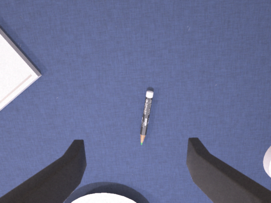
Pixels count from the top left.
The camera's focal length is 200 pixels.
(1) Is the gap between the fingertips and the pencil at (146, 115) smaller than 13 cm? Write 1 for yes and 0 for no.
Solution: 0
